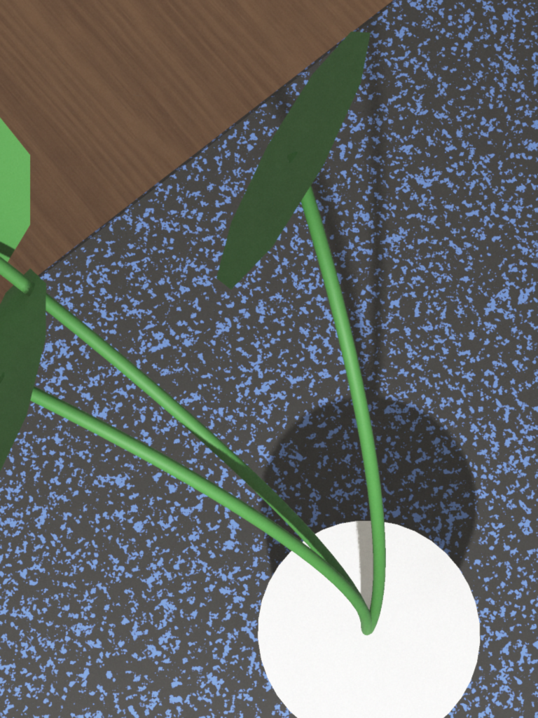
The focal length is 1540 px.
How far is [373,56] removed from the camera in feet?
2.319

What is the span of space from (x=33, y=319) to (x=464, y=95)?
345 mm

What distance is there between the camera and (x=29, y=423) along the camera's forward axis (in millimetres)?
662

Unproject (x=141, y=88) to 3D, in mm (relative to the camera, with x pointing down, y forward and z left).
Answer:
(-237, 1354, 112)

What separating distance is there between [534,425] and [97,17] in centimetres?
82.3

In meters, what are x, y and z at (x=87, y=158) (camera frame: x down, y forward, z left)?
(-0.173, 1.337, 0.157)

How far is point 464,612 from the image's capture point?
572 mm

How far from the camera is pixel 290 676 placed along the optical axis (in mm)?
565

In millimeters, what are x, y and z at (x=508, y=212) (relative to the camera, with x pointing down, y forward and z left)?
(-65, 689, -107)

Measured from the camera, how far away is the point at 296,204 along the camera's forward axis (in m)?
0.389

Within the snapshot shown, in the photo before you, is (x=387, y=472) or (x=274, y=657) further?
(x=387, y=472)

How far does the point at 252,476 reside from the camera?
0.448 metres

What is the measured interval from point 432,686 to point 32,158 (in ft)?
2.841

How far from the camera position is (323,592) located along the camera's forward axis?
0.573 meters

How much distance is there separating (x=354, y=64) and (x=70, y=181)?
0.941 m

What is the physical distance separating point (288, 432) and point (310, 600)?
10.8cm

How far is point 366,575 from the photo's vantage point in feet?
1.885

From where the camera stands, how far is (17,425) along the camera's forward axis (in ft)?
1.256

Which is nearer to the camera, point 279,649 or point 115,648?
point 279,649

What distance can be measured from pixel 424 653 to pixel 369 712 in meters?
0.029

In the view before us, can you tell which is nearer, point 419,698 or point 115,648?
point 419,698
